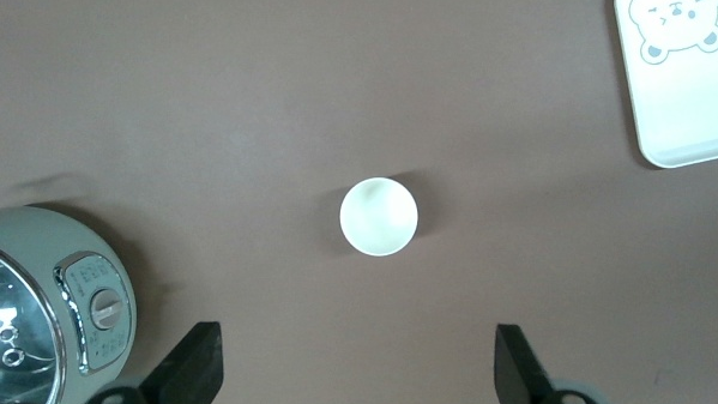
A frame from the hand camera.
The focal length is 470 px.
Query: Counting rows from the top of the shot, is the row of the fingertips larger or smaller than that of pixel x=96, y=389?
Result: Smaller.
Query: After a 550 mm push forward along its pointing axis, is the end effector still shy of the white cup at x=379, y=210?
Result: No.
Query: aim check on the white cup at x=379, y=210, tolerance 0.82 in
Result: Yes.
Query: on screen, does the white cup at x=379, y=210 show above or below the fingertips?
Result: Above.
